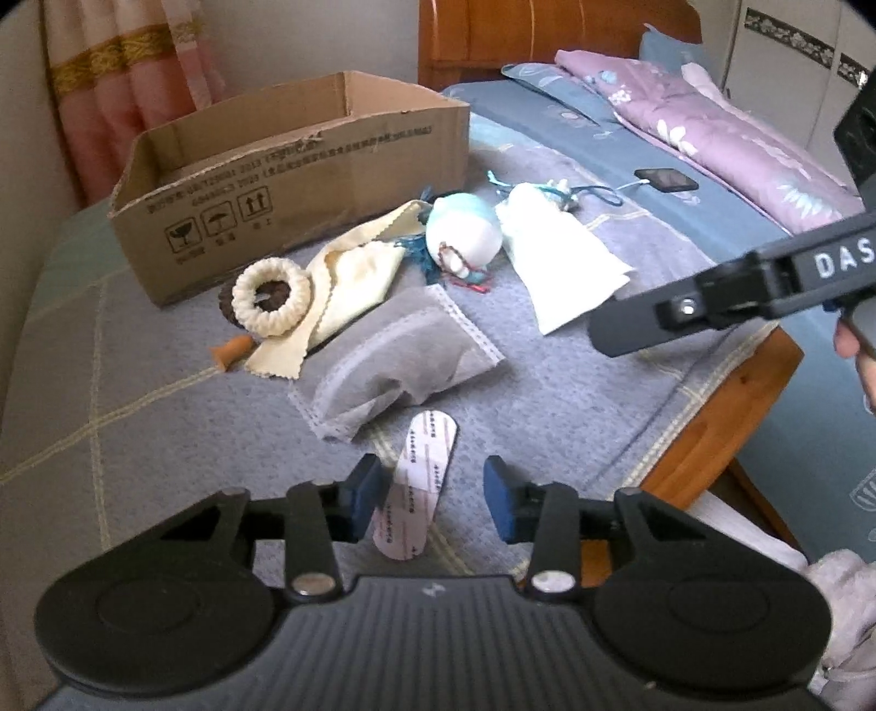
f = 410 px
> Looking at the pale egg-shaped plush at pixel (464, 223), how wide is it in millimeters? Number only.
45
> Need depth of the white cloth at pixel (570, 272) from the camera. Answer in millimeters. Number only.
211
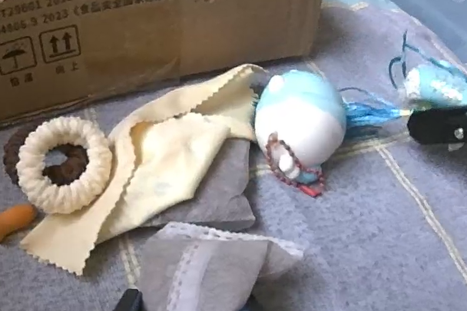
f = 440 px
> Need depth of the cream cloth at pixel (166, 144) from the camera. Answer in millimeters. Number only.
198
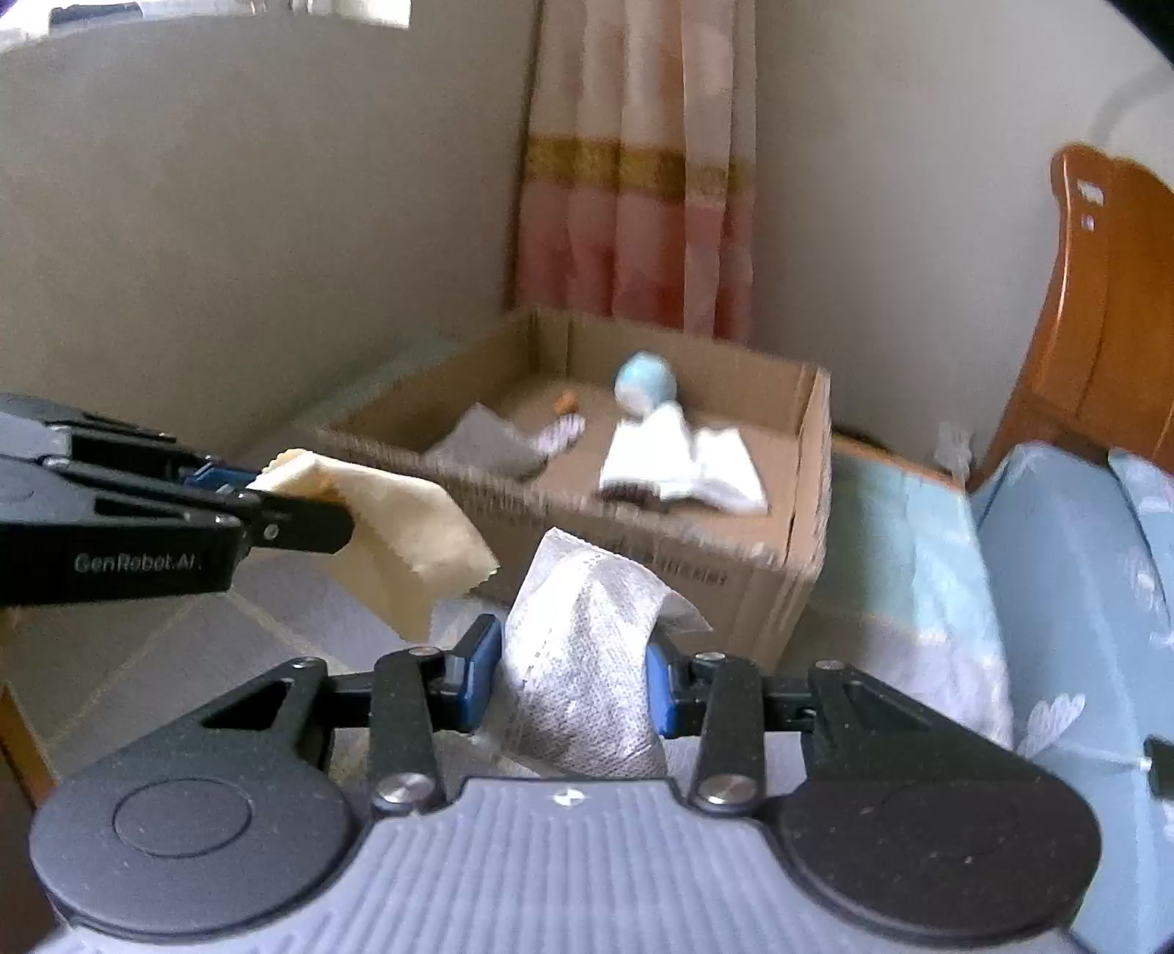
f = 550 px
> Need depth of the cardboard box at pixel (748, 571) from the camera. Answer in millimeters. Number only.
209
